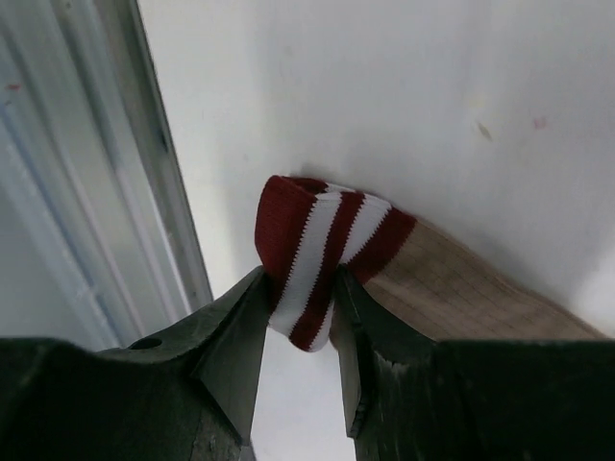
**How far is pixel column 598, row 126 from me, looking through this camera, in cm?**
10.1 cm

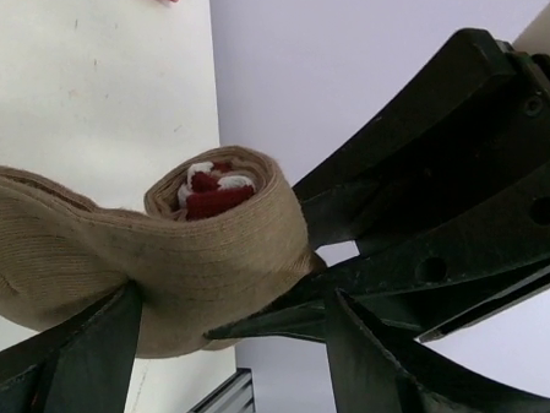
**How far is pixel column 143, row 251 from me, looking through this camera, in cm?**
12.1 cm

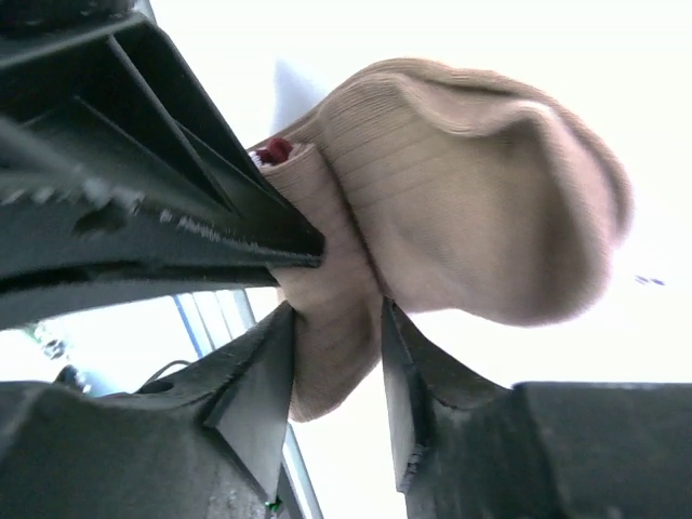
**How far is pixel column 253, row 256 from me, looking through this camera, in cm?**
11.2 cm

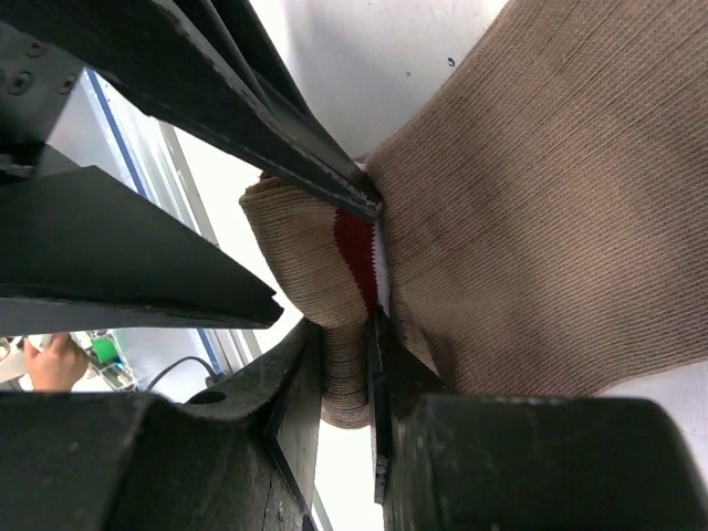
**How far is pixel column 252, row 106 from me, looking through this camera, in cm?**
7.6 cm

